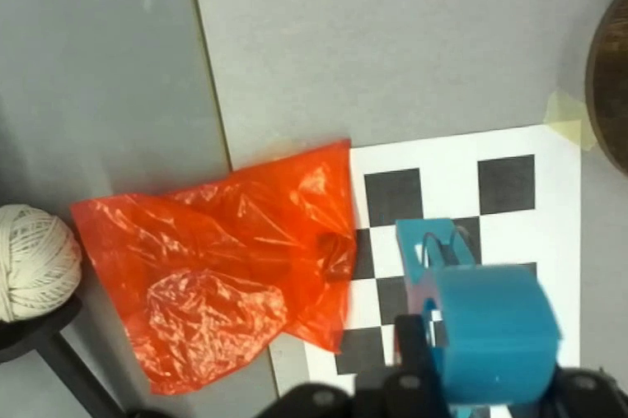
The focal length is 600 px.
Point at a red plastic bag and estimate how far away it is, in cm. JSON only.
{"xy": [222, 256], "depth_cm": 43.3}
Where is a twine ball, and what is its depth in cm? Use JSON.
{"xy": [16, 250], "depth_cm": 39.0}
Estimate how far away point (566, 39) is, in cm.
39.7
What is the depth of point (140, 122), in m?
0.425
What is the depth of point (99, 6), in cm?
40.1
